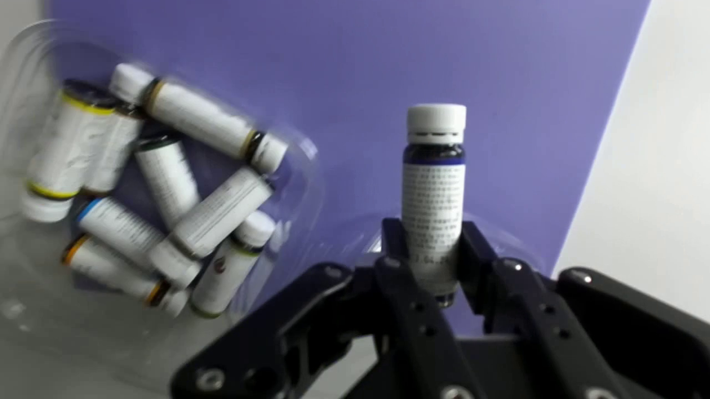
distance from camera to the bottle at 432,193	0.147 meters
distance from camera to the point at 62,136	0.197 meters
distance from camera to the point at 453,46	0.229 meters
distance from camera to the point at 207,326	0.293 meters
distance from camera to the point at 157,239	0.247 meters
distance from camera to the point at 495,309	0.129 meters
